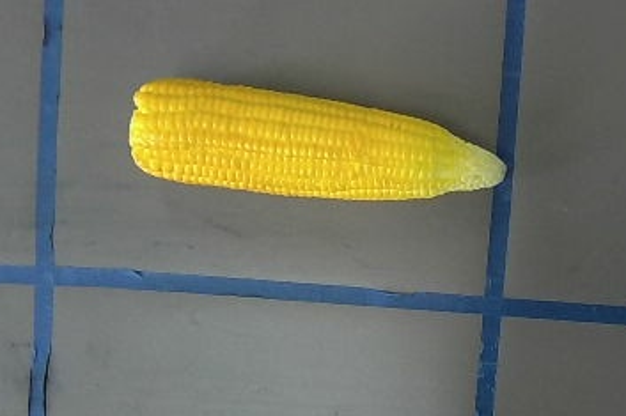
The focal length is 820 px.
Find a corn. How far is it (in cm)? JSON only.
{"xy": [199, 133], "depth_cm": 38.1}
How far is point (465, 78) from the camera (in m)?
0.424
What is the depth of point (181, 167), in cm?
39.0
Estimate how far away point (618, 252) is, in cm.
42.8
